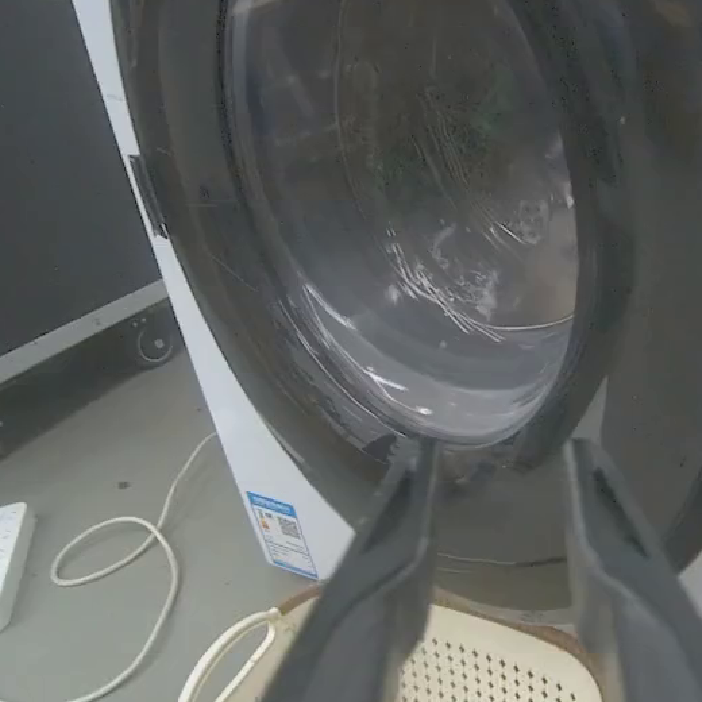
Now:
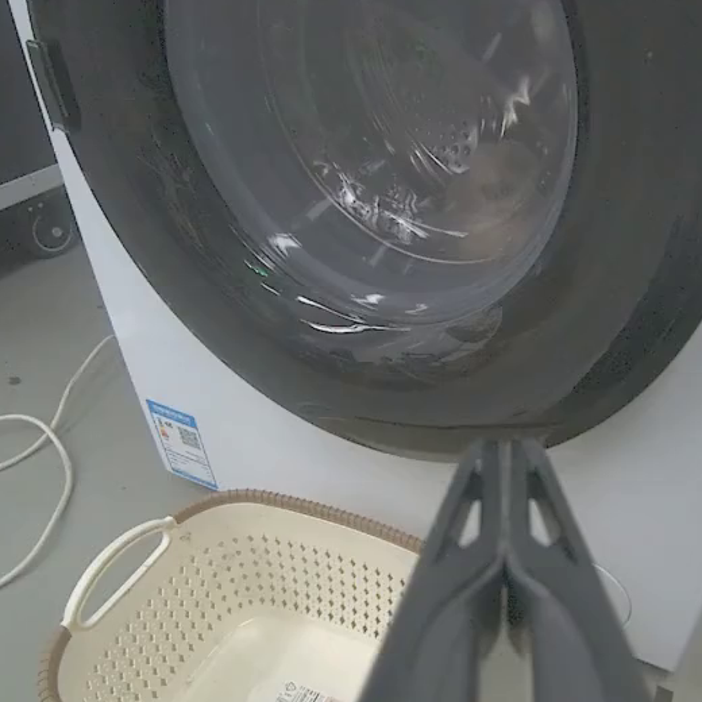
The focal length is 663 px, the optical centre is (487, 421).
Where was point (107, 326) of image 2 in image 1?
[209, 425]
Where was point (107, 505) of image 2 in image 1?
[211, 601]
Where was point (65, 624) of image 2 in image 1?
out of view
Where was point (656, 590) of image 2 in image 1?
out of view
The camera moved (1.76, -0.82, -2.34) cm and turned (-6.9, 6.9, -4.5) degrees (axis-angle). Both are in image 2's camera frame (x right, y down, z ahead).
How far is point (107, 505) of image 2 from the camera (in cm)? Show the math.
Same point in image 1: (211, 601)
Lens distortion: small
Corrected for the turn = (211, 601) rotated by (6.9, -6.9, 4.5) degrees = (109, 500)
Parallax in y = 500 − 505 = -5 px, too small to triangulate
Depth ≈ 78.2 cm
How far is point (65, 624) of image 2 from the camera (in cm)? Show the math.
Same point in image 1: out of view, so can't triangulate
Depth ≈ 48.2 cm
